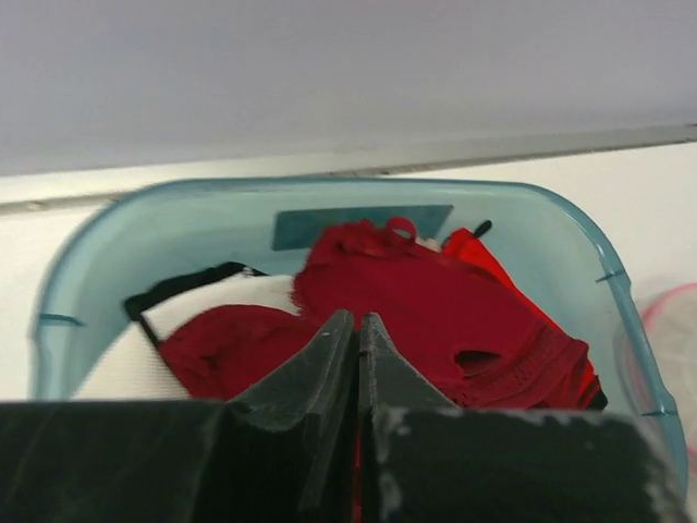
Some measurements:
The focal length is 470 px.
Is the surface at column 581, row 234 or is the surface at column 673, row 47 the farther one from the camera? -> the surface at column 673, row 47
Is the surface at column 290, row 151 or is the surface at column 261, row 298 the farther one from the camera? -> the surface at column 290, row 151
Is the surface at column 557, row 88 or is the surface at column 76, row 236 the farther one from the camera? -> the surface at column 557, row 88
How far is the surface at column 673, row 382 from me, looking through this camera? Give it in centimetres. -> 37.3 cm
